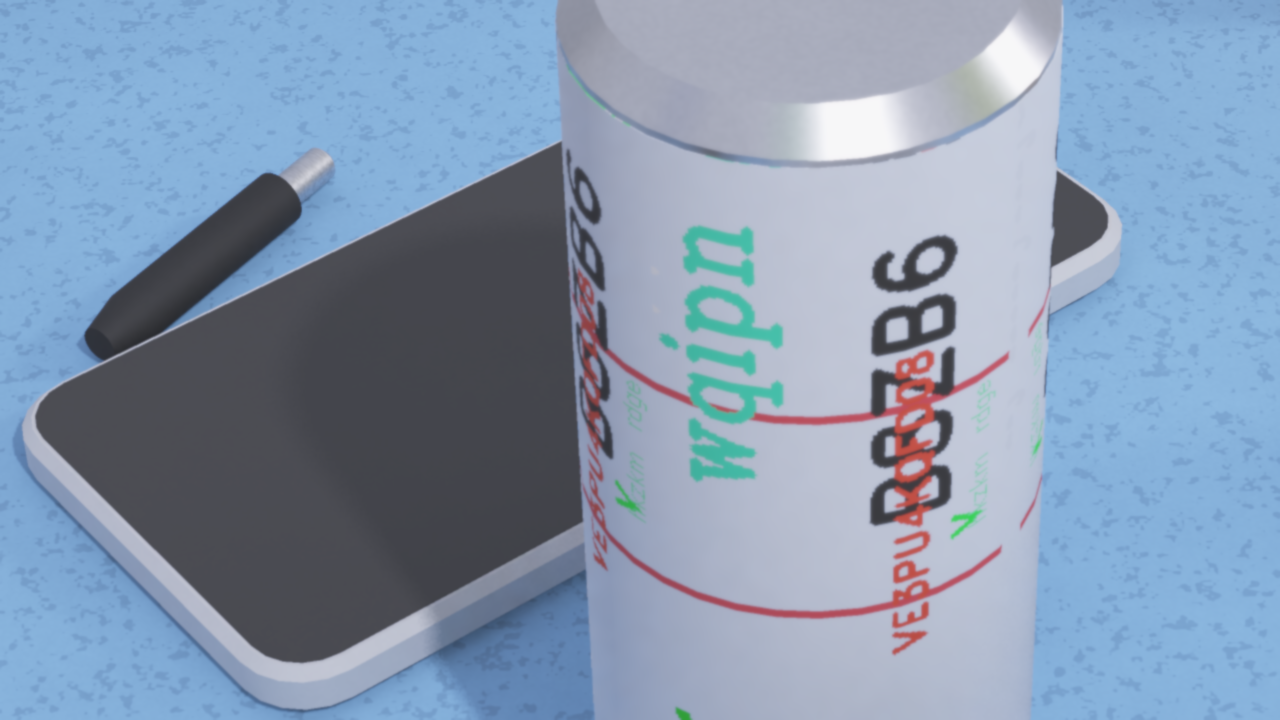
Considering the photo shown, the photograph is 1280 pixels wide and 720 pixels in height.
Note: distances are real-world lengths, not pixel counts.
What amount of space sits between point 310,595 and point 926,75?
158 mm

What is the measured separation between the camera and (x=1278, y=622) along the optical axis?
52.1 cm

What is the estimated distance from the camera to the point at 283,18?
63.4 centimetres

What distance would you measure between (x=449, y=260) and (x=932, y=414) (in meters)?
0.17

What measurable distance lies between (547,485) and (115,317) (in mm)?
74

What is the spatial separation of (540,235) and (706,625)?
15.1cm

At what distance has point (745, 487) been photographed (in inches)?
16.47

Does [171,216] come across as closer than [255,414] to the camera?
No

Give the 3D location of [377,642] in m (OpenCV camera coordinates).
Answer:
(-0.034, 0.037, 0.513)

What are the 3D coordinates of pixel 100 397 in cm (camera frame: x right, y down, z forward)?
(-7.6, 0.5, 55.1)

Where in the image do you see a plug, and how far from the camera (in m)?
(206,256), 0.575 m

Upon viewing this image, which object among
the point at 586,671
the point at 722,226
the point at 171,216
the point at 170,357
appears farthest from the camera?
the point at 171,216

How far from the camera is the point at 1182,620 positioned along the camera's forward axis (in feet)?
1.71

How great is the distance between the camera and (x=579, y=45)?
40.2cm

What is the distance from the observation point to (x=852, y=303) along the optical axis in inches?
15.76

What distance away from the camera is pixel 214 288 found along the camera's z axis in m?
0.58

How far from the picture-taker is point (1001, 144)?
39.7cm

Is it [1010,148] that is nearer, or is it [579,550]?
[1010,148]
